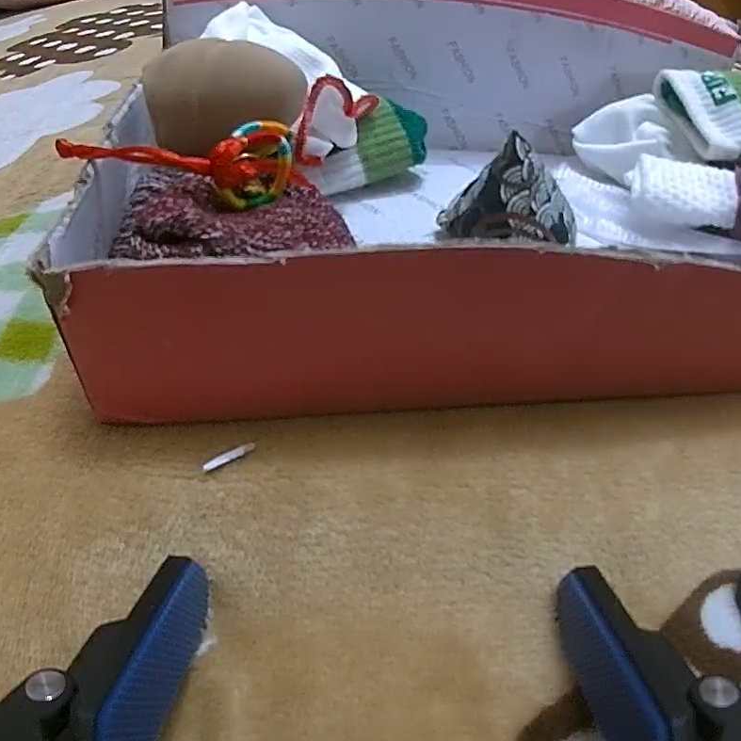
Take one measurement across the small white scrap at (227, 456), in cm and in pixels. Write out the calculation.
Real size ≈ 1.4 cm
Opposite edges: (201, 470), (253, 444)
Size in pixels = √((253 - 201)² + (470 - 444)²) = 58 px
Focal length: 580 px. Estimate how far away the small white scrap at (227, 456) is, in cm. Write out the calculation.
Depth = focal length · real size / size in pixels = 580 · 1.4 / 58 = 14.0 cm
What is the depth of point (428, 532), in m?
0.122
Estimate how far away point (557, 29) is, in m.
0.203
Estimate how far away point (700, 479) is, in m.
0.135
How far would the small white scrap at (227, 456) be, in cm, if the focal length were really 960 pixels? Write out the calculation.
Depth = focal length · real size / size in pixels = 960 · 1.4 / 58 = 23.2 cm
